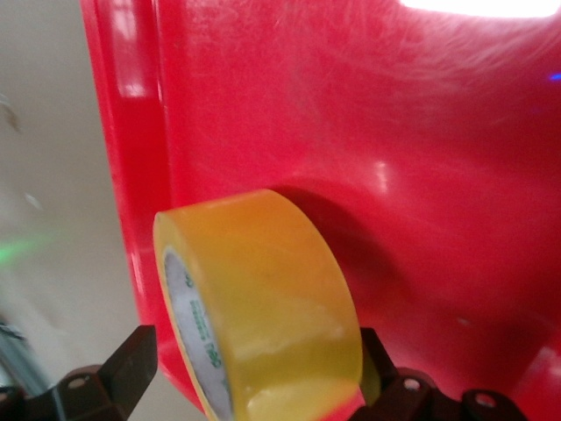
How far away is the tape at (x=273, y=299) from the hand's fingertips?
0.061 m.
